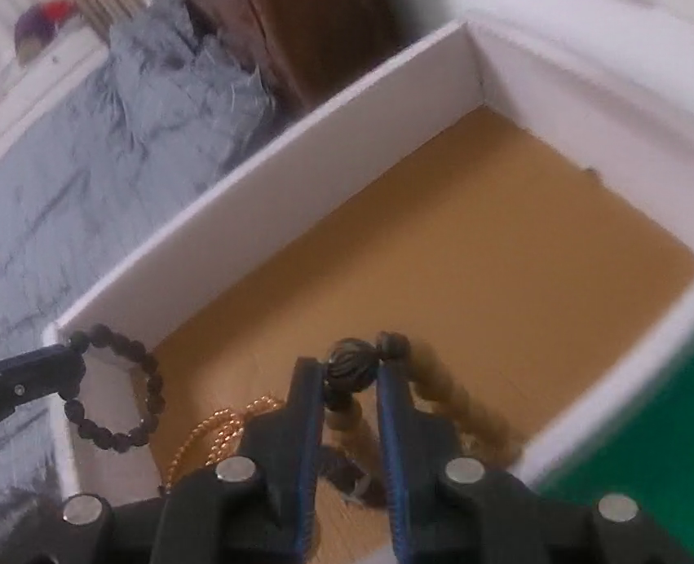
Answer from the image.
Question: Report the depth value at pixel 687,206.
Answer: 0.276 m

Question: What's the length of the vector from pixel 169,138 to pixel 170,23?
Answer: 0.654 m

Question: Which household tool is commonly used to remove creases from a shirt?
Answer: A clothes iron

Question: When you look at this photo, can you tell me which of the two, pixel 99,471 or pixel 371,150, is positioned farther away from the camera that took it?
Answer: Pixel 371,150

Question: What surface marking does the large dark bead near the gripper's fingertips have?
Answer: Curved, carved-looking grooves

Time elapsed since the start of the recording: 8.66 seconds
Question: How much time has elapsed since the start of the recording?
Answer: The elapsed time is 8.66 seconds.

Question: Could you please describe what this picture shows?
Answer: A robotic gripper reaches into a shallow white box with a brown base that holds beaded jewellery, while a dark beaded bracelet hangs at the left.

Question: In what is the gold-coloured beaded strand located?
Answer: The gold-coloured beaded strand is in the white box.

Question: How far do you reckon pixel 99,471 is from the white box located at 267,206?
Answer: 0.256 m

